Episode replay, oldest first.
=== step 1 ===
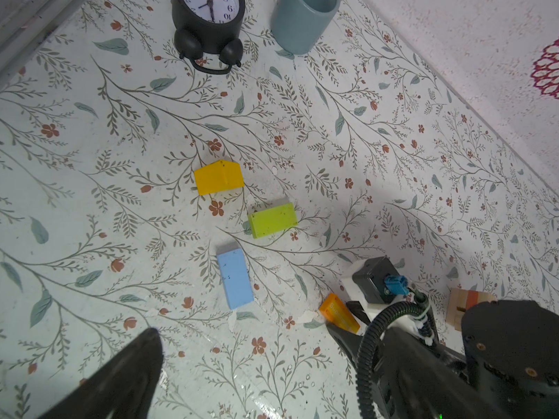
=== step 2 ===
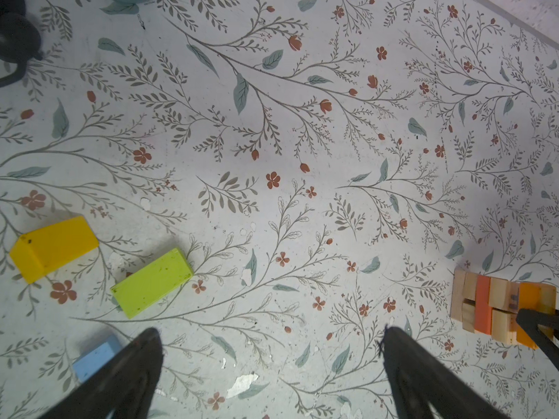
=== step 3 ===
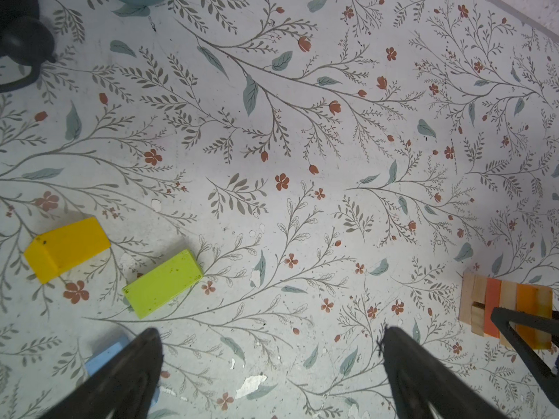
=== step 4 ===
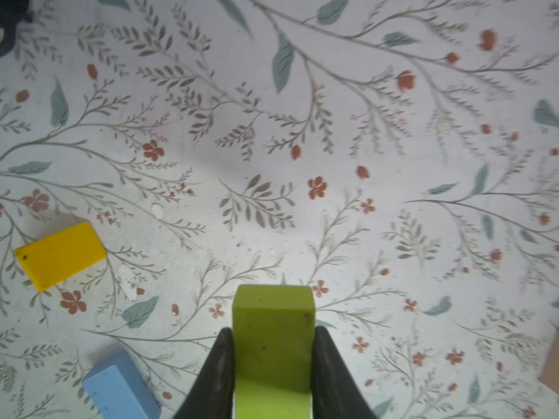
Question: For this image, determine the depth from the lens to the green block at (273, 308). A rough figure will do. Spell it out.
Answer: Eight centimetres.

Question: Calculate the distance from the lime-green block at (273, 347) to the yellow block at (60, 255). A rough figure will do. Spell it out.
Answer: Seventeen centimetres.

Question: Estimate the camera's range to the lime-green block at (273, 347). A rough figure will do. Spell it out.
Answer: Eight centimetres.

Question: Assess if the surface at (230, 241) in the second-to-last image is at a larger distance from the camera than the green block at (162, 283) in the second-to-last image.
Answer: Yes.

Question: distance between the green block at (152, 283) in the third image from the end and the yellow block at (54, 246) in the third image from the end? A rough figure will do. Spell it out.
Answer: Eight centimetres.

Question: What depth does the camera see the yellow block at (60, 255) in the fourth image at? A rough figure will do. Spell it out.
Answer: Sixteen centimetres.

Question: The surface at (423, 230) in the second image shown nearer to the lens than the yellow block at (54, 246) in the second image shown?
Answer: No.

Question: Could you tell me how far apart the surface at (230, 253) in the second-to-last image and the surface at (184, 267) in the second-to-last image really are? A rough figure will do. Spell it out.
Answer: Four centimetres.

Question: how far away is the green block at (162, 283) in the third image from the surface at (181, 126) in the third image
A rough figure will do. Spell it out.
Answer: Fourteen centimetres.

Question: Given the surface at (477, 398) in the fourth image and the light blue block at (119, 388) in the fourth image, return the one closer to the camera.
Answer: The light blue block at (119, 388) in the fourth image.

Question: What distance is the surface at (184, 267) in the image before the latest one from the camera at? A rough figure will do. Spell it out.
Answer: Twenty-one centimetres.

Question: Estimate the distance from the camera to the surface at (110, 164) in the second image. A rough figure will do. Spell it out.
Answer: Twenty-one centimetres.

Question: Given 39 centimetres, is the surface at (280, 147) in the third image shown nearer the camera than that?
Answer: Yes.

